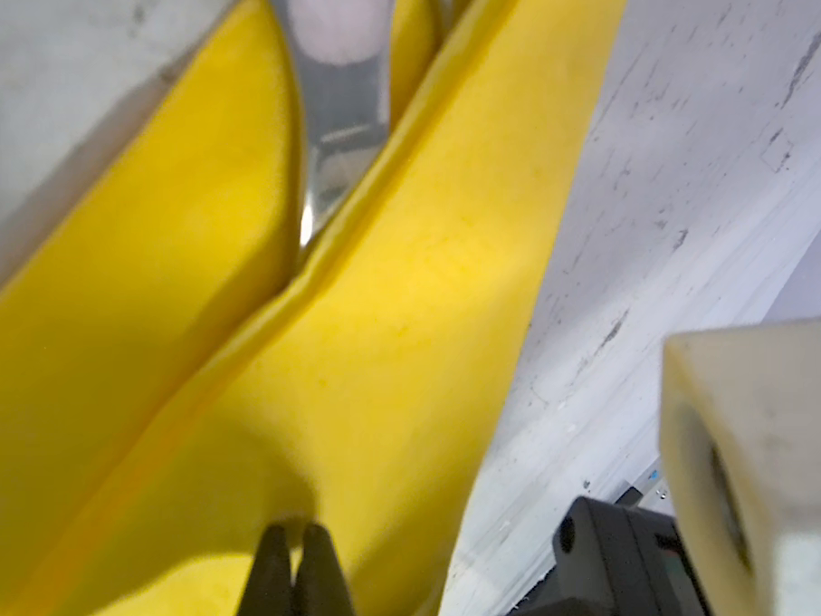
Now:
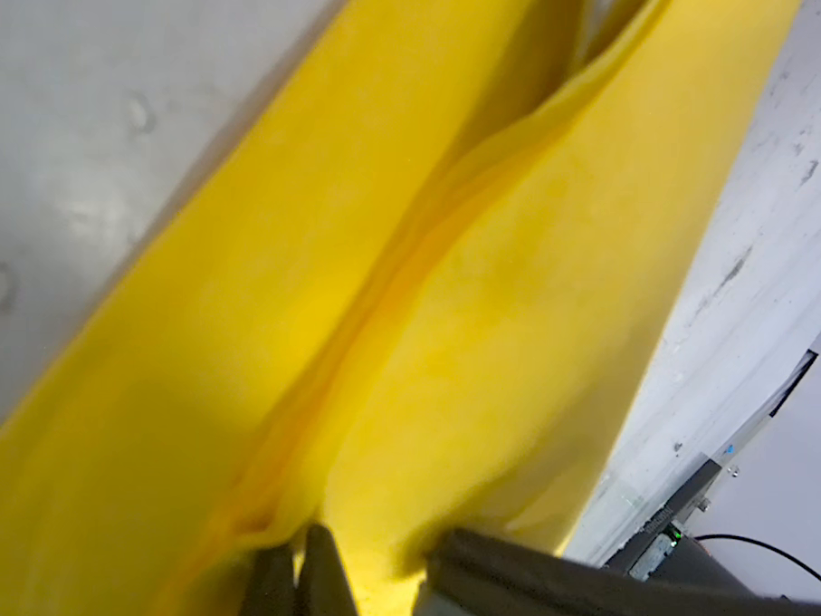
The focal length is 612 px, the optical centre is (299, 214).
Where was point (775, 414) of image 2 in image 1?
hidden
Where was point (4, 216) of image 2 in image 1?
out of view
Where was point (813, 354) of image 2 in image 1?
hidden
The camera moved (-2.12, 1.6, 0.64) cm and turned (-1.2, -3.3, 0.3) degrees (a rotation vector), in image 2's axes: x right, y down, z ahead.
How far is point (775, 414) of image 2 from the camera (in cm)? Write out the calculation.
In image 1: hidden, so can't triangulate
Depth by eye ≈ 62.7 cm
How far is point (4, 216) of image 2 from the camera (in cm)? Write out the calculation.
In image 1: out of view, so can't triangulate
Depth by eye ≈ 4.6 cm
